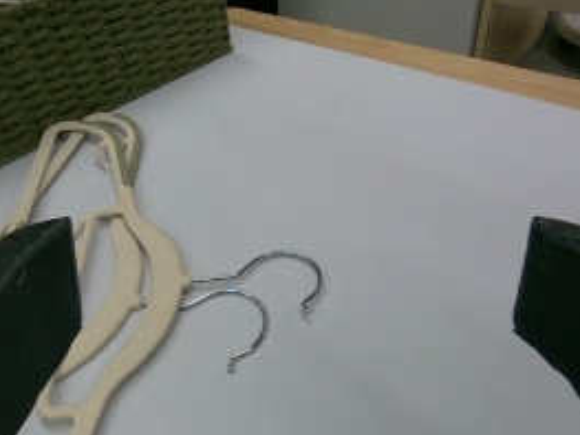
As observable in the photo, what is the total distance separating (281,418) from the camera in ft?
0.736

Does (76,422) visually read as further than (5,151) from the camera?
No

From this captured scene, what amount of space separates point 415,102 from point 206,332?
28.5 cm

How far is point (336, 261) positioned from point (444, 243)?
2.64 inches

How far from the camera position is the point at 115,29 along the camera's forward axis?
430 mm

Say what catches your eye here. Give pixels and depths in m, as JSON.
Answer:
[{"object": "hooks", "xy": [263, 312], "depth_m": 0.269}]

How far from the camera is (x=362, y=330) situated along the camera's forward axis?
0.259 meters

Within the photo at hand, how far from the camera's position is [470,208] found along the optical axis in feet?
1.061

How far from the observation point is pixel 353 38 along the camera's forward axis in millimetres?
598

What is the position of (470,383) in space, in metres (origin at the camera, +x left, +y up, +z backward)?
(-0.084, -0.078, -0.233)

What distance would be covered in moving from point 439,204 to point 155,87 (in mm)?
314

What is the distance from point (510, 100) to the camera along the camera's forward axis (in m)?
0.422

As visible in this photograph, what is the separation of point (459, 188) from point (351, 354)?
15.4 centimetres

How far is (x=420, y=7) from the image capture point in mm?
1488

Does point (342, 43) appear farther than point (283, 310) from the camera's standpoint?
Yes

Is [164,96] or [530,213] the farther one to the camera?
[164,96]

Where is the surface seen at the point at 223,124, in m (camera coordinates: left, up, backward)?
(0.060, 0.083, -0.427)

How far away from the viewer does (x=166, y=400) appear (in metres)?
0.233
